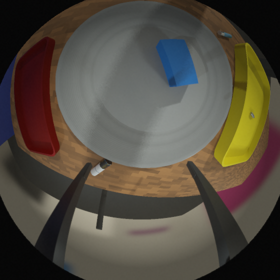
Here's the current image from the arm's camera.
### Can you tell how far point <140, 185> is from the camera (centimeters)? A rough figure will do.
20

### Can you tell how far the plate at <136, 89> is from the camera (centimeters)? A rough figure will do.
10

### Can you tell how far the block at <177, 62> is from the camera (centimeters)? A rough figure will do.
7

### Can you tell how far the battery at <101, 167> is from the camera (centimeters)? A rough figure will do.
14

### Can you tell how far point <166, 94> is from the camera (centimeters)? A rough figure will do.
10

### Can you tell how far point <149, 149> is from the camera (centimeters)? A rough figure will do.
13

